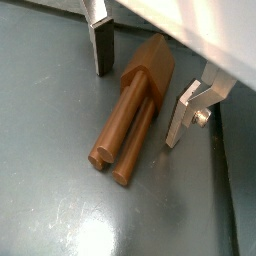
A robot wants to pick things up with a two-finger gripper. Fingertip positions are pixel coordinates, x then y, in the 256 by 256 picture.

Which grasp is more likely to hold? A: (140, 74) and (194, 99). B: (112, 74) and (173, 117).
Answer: B

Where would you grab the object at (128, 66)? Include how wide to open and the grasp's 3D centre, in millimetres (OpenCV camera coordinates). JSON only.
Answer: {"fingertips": [[104, 92], [169, 127]], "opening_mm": 62, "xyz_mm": [9, -13, 138]}

